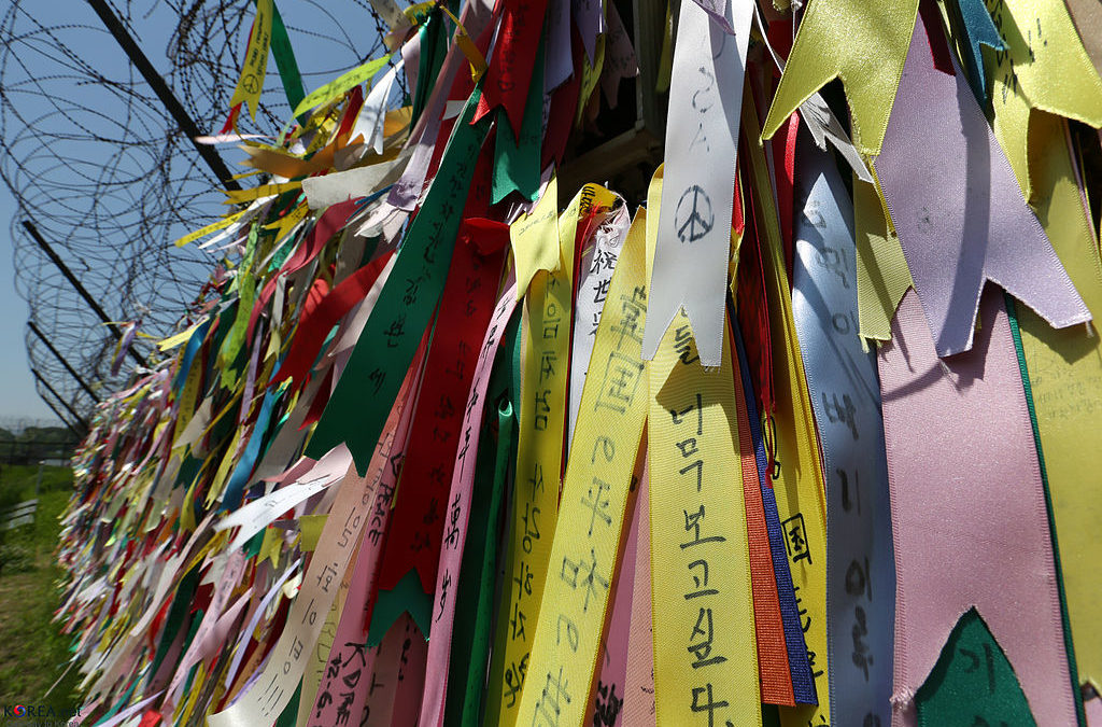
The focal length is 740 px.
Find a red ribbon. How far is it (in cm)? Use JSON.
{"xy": [325, 321], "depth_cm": 76.8}
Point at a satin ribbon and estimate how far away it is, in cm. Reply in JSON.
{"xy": [765, 567], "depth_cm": 41.9}
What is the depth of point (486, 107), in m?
0.712
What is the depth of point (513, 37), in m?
0.723
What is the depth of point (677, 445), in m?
0.457
